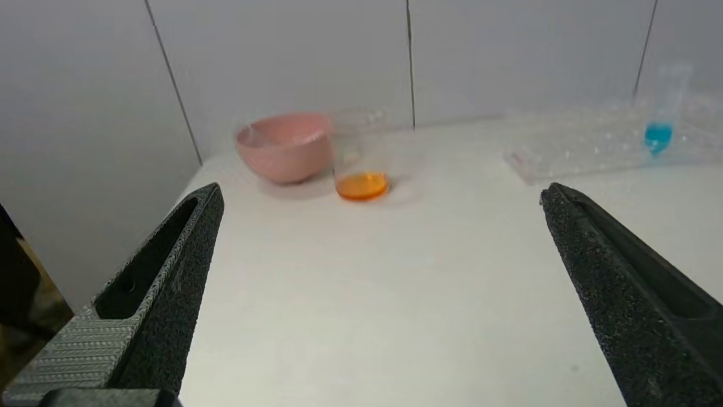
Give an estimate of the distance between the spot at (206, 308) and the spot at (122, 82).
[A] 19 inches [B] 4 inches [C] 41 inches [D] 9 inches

A

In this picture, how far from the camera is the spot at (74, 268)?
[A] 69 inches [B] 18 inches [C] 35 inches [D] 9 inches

C

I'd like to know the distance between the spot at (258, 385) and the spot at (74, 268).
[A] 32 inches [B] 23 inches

A

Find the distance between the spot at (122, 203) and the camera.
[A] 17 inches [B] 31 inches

B

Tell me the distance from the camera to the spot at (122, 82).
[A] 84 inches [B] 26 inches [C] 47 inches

B

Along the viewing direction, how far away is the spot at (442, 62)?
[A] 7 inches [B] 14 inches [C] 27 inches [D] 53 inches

C

